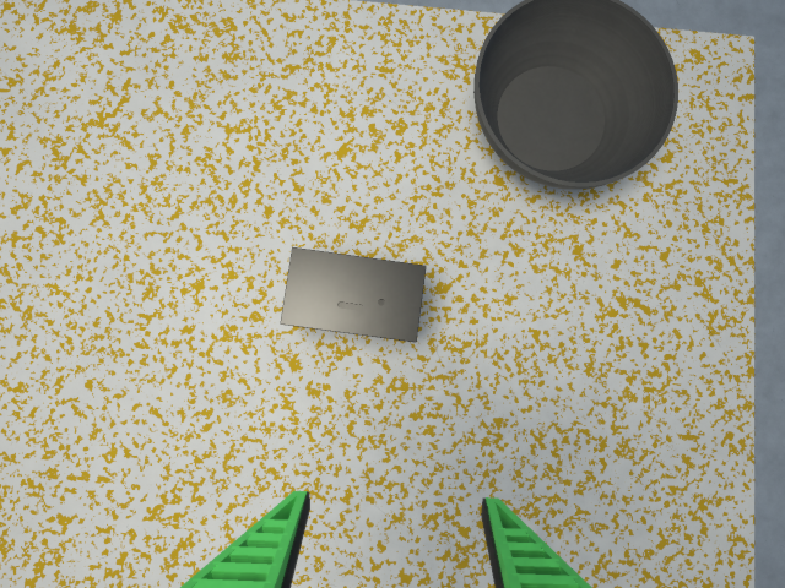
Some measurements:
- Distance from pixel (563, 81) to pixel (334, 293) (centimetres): 27
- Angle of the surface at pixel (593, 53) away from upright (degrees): 36
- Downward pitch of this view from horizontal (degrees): 85
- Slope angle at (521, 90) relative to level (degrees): 0
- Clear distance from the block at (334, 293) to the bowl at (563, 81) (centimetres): 10
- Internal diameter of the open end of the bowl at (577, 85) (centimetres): 15
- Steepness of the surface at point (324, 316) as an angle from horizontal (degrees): 0
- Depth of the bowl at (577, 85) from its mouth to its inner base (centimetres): 5
